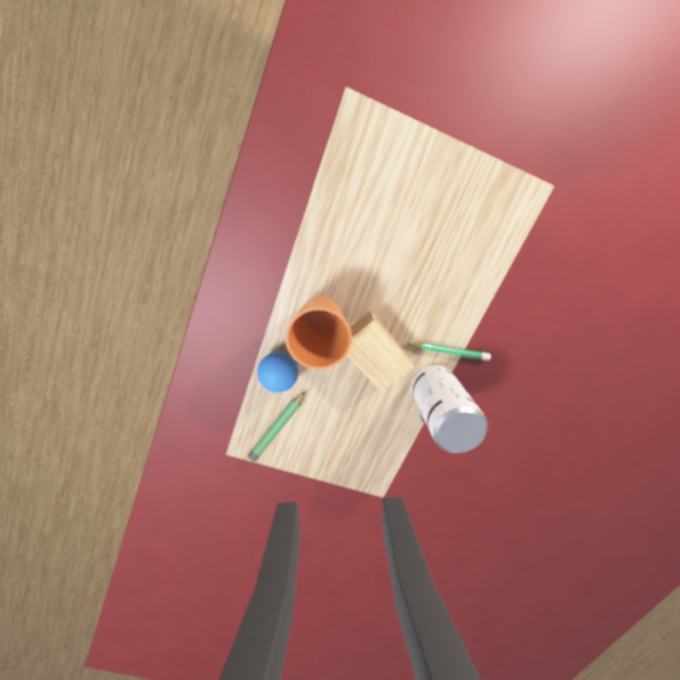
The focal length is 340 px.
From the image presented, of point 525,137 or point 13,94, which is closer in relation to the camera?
point 525,137

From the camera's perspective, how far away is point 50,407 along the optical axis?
5.132ft

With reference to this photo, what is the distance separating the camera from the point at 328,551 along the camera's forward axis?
2.098ft

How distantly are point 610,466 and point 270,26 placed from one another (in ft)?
4.945

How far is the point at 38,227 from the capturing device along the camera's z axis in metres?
1.289

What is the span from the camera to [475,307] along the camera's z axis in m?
0.475

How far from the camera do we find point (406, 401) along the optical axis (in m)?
0.526

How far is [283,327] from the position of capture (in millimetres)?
476

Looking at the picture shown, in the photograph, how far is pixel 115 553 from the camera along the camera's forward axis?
6.257 ft

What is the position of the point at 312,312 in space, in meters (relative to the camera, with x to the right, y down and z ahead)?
(-0.037, -0.037, 0.465)

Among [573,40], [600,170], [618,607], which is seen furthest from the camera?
[618,607]

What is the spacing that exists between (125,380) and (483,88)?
65.96 inches

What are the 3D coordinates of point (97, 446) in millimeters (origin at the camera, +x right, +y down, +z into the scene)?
(-1178, 517, 1649)

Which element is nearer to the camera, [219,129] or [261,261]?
[261,261]

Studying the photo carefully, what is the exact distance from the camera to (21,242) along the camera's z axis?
1305 mm

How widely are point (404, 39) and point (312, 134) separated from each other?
0.136 meters

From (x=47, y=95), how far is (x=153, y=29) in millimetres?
425

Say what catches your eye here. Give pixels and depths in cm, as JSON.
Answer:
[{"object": "pen", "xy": [451, 350], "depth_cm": 48.7}, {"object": "cup", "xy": [318, 334], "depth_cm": 46.5}, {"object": "block", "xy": [377, 352], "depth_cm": 44.8}, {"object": "ball", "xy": [278, 372], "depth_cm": 44.1}, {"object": "marker", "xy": [276, 426], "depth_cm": 51.5}, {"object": "can", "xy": [448, 409], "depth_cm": 39.7}]
